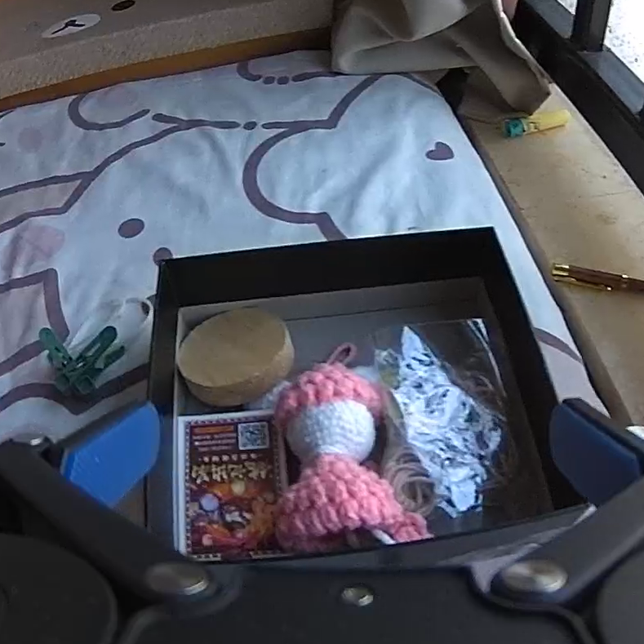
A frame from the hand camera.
- the round wooden disc at (235, 356) width, estimated: 0.07 m.
- the black box at (339, 290) vs the brown pen at (593, 278) nearer: The black box.
- the pink crocheted doll at (326, 415) camera depth: 0.29 m.
